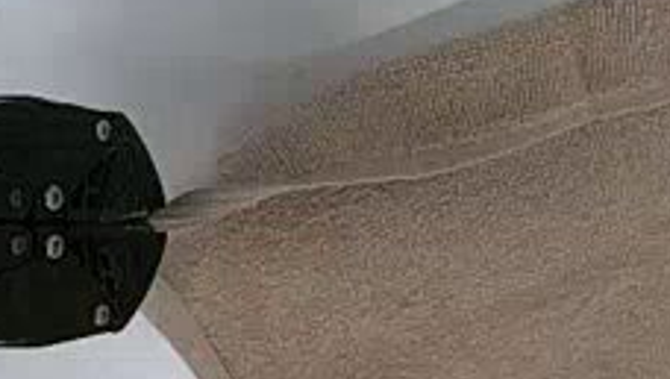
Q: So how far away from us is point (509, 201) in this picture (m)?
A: about 0.255 metres
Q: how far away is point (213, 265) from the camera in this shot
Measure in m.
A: about 0.258 metres
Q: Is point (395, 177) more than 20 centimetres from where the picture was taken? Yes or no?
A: yes
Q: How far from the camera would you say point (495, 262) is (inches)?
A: about 10.3 inches
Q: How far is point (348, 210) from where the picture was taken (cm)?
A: about 25.3 centimetres
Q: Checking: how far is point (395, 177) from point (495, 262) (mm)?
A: about 59 millimetres
